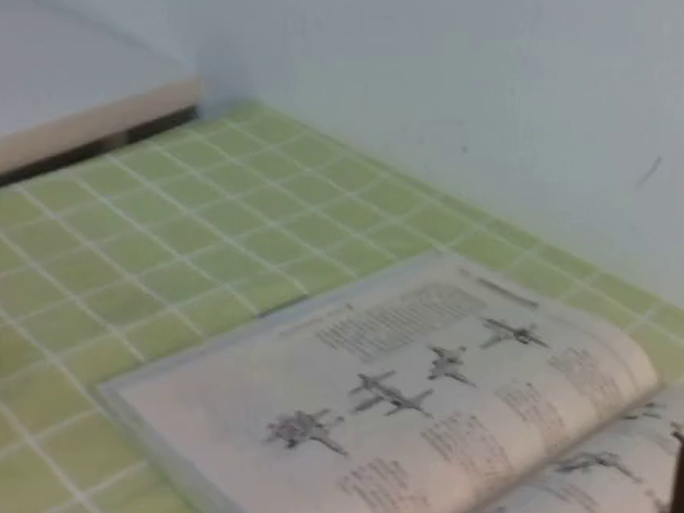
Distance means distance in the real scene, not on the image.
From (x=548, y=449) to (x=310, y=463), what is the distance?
12.6 cm

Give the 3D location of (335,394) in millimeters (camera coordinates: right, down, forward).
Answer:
(-3, 73, 500)

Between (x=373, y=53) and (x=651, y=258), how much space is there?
9.71 inches

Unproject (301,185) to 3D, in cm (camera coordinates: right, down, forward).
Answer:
(-2.9, -5.2, 68.6)

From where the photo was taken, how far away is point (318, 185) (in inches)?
27.09

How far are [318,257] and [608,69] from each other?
0.707 feet

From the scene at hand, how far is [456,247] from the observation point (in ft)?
2.10

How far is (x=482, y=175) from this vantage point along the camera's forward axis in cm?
67.7

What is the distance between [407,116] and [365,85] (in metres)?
0.04

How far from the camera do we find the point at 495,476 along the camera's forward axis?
46.9 cm

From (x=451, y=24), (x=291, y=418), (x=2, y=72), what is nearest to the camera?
(x=291, y=418)

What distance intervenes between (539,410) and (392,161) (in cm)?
28.0

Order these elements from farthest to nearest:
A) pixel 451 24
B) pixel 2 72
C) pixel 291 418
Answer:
pixel 2 72, pixel 451 24, pixel 291 418

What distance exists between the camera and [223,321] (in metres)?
0.56

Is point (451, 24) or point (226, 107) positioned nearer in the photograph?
point (451, 24)

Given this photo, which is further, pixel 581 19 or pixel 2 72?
pixel 2 72

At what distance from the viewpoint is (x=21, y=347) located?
52.7 centimetres

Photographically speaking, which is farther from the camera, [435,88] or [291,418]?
[435,88]

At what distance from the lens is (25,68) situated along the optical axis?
832 millimetres

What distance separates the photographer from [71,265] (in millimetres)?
589

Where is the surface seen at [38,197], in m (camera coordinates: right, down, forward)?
(-0.204, -0.039, 0.646)

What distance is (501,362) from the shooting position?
0.53 meters

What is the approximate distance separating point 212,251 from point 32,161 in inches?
9.29
